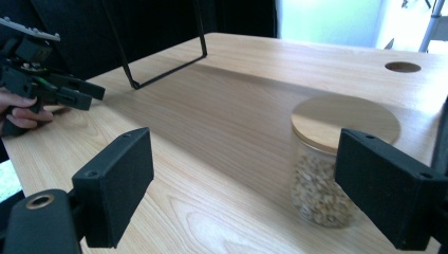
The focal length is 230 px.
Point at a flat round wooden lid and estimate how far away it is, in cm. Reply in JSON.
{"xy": [344, 121], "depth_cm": 15.5}
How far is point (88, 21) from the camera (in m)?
1.12
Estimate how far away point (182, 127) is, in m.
0.32
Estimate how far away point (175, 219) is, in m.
0.20
